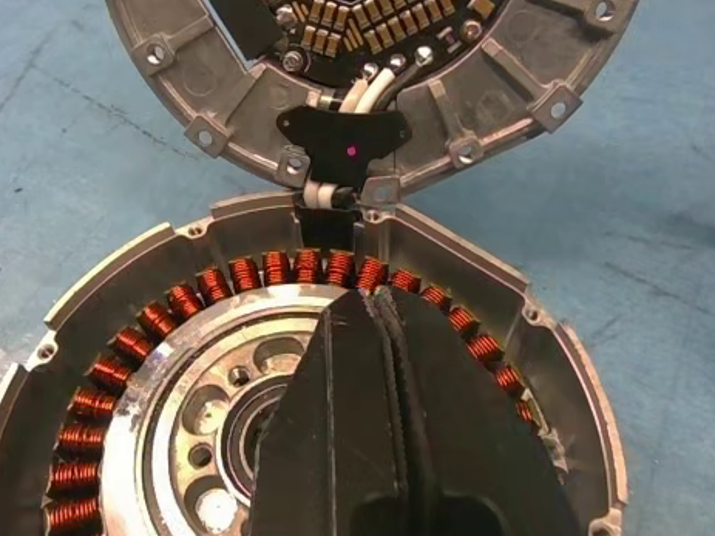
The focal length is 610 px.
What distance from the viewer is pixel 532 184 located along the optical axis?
0.163m

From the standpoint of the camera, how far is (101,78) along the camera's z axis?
181mm

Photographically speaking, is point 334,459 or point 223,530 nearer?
point 334,459

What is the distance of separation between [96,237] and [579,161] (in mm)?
129

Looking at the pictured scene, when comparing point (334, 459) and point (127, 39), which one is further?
point (127, 39)

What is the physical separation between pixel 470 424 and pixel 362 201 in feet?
0.199

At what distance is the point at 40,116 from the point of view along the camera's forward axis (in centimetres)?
17.2

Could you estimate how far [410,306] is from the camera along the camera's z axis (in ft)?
0.306

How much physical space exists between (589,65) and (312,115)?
0.050m

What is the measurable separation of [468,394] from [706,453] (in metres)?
0.079

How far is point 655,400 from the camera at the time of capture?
0.132 m

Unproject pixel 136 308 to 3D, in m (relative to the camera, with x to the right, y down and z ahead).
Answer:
(-0.043, 0.008, 0.115)

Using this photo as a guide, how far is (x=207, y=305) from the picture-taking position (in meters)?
0.118

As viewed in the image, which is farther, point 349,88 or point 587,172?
point 587,172

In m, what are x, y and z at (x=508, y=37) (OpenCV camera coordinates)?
(0.027, -0.041, 0.109)

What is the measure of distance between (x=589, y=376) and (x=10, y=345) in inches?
4.74

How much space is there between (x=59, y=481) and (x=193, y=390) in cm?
2.6

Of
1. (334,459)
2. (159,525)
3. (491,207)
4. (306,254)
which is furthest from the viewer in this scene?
(491,207)

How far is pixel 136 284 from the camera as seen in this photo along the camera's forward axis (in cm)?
11.5

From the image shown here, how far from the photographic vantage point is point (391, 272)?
12.4cm

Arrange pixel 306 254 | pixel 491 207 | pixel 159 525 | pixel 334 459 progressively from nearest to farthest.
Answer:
pixel 334 459, pixel 159 525, pixel 306 254, pixel 491 207

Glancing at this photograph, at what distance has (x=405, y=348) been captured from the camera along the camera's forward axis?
0.080 meters

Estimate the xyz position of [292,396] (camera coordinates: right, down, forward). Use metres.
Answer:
(-0.008, 0.015, 0.073)
